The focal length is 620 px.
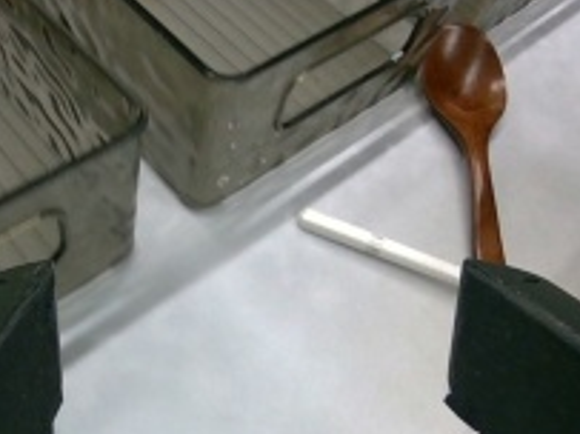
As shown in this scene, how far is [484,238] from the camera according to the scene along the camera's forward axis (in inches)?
10.89

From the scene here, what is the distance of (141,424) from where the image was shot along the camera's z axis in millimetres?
206

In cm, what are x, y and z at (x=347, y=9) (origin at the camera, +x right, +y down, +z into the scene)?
(2.9, -11.0, 34.5)

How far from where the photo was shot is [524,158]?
321mm

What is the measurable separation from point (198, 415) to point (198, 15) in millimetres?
207

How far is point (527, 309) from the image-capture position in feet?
0.286

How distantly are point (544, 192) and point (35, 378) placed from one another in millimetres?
276

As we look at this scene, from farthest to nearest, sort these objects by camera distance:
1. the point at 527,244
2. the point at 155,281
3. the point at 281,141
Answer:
the point at 527,244 > the point at 281,141 > the point at 155,281

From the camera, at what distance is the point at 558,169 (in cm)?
32.1

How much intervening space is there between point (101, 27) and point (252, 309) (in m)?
0.123

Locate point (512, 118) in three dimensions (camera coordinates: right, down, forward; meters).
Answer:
(0.111, -0.049, 0.334)

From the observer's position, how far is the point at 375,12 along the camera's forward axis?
0.235 metres

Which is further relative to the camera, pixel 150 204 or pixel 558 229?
pixel 558 229

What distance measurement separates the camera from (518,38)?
0.372 meters

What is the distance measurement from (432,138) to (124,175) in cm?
17.3

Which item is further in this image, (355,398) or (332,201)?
(332,201)

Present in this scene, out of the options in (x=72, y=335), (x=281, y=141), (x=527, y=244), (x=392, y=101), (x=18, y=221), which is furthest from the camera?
(x=392, y=101)

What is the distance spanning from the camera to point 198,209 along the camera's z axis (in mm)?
260

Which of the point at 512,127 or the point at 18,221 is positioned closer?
the point at 18,221

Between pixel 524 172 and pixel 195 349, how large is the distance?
0.605 ft

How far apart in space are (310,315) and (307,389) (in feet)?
0.100

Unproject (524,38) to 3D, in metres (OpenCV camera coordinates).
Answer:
(0.129, -0.099, 0.374)

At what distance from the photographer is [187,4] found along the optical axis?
1.076 ft
